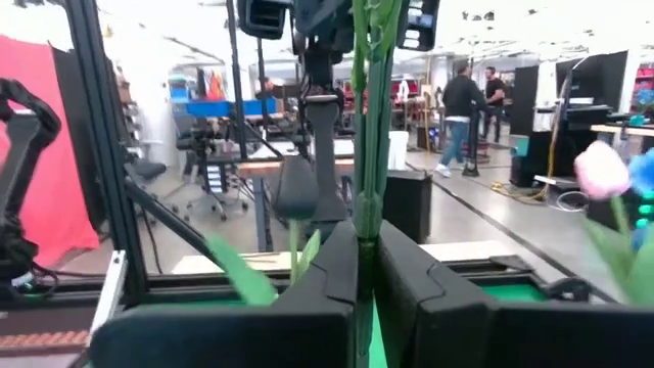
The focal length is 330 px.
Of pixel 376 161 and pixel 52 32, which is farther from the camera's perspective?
pixel 52 32

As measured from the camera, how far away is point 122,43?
407.7 cm

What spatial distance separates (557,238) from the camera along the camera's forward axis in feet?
8.488

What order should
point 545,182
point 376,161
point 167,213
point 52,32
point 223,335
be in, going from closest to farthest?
1. point 223,335
2. point 376,161
3. point 167,213
4. point 52,32
5. point 545,182

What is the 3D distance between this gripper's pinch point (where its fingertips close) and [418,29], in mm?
270

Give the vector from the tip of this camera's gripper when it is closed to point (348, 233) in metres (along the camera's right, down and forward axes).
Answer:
(-0.004, -0.004, -0.016)

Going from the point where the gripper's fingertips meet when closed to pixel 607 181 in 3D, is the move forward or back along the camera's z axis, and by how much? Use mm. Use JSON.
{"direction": "forward", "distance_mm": 162}

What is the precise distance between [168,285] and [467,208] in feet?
10.619

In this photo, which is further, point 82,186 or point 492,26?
point 492,26

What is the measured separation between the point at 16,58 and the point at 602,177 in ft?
11.551

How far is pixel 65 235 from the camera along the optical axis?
2.790 metres

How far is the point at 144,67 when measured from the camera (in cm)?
421.9

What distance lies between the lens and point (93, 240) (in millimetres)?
3036

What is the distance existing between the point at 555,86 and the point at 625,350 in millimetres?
4395

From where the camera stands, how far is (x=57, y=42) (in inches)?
116.54

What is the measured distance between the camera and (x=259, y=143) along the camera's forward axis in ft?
7.583

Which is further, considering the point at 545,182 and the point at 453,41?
the point at 453,41

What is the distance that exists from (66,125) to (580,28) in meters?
5.628

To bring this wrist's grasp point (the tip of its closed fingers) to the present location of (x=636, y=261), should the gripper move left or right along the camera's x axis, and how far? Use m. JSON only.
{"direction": "right", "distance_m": 0.222}

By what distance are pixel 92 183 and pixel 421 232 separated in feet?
9.956

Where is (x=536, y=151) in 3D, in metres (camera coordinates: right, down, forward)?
(2.317, -0.328, 3.604)

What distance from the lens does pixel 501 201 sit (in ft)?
11.382

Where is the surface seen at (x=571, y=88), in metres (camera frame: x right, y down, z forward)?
(2.505, -0.949, 3.339)

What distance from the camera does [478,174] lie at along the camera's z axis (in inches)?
178.76

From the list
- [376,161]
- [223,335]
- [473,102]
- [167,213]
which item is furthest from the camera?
[473,102]

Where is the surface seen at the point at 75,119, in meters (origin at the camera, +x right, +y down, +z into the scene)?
(-2.286, -0.571, 2.994)

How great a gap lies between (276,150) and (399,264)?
194.9 centimetres
